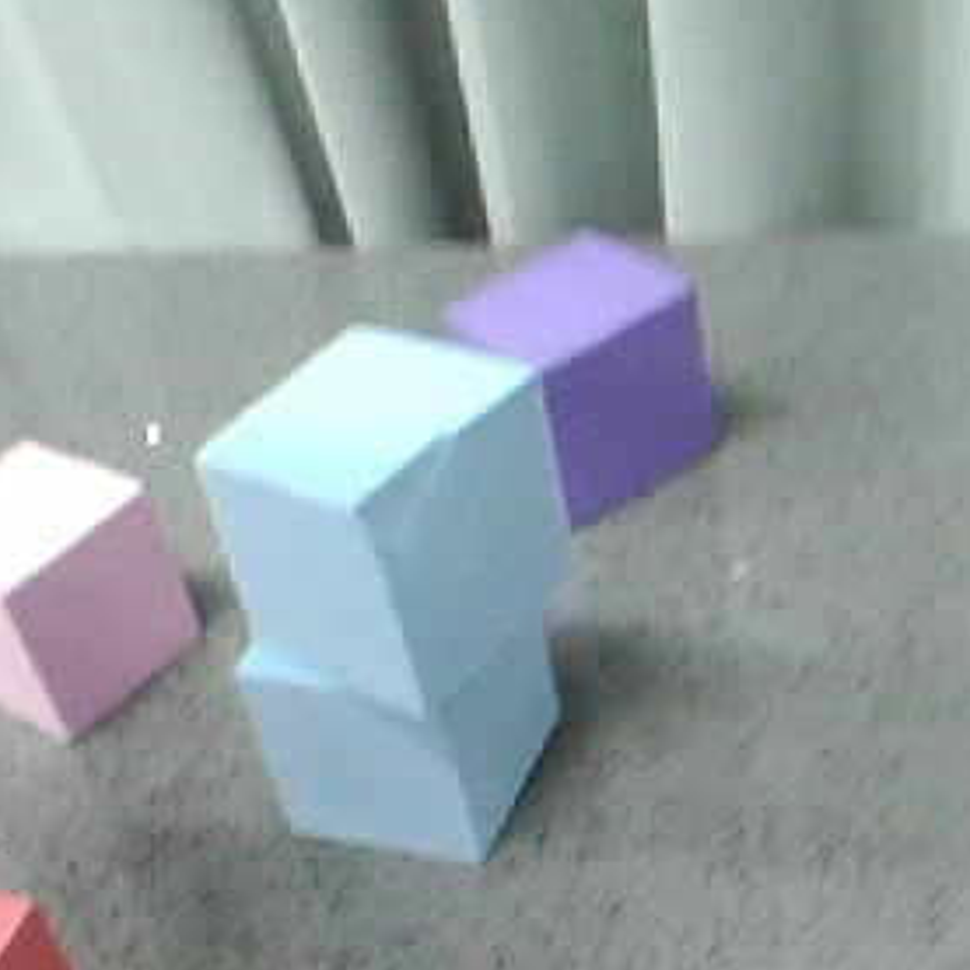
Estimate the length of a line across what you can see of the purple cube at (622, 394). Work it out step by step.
Actual span ≈ 8.2 cm
Endpoints: (543, 258), (670, 476)
Span in the image = sqrt((670 - 543)^2 + (476 - 258)^2) = 252 px
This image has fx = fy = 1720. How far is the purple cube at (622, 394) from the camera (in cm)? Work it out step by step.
Depth = focal length * actual span / span in the image = 1720 * 8.2 / 252 = 56.0 cm
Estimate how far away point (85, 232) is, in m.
0.810
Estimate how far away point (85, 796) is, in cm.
51.8
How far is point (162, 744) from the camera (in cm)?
52.9
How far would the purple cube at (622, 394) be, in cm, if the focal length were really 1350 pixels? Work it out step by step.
Depth = focal length * actual span / span in the image = 1350 * 8.2 / 252 = 43.9 cm
